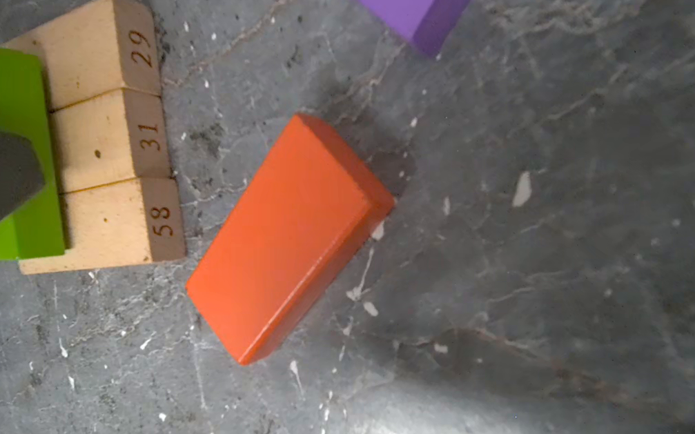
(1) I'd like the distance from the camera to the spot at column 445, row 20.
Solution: 0.106 metres
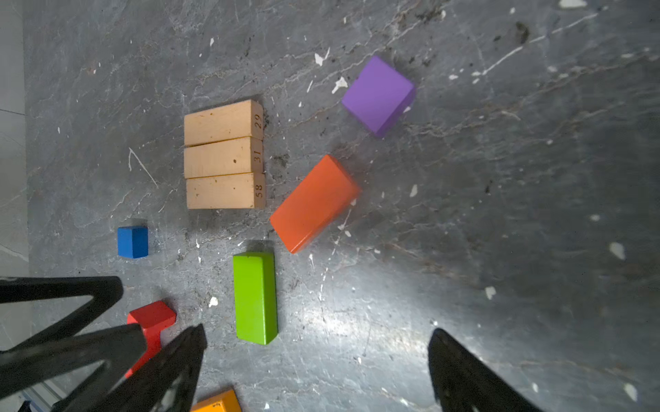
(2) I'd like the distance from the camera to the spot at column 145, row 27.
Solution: 0.245 metres
